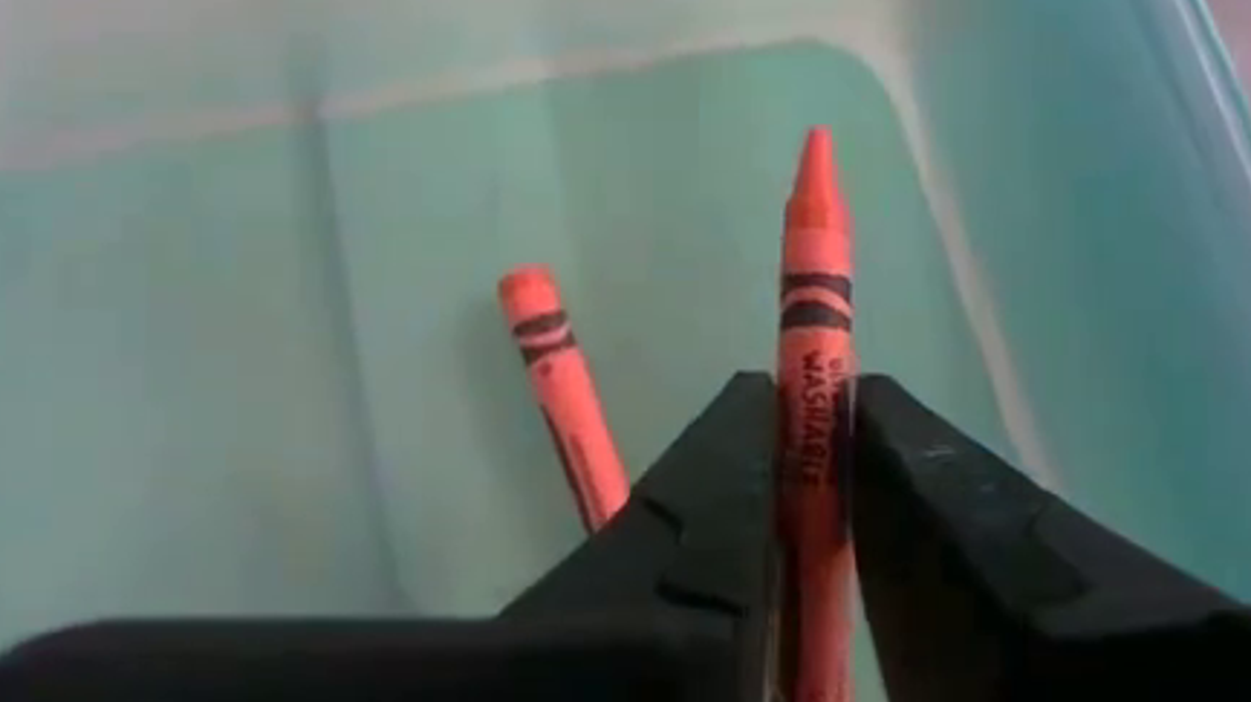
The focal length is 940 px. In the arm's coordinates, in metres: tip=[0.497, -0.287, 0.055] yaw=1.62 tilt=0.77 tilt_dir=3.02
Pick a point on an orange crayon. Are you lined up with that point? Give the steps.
Orange crayon: at (810, 379)
Where the gripper would land, going straight down: (759, 490)
Offset right in the image ≈ -0.005 m, ignoring height (the point only appears right of the landing spot because of the viewpoint)
Offset up in the image ≈ 0.001 m
Image right, in the arm's axes = (cos(yaw), sin(yaw)) = (cos(1.62), sin(1.62)) = (-0.049, 0.999)
Image up, in the arm's axes = (-sin(yaw), cos(yaw)) = (-0.999, -0.049)
Move = offset right × image right + offset up × image up = -0.005 × (-0.049, 0.999) + 0.001 × (-0.999, -0.049) = (-0.001, -0.005) m
New position = tip + move = (0.497, -0.287) + (-0.001, -0.005) = (0.496, -0.292) m
Distance to move = √((-0.001)² + (-0.005)²) = 0.005 m
Lined up (within 0.02 m)? 0.005 < 0.02, so yes
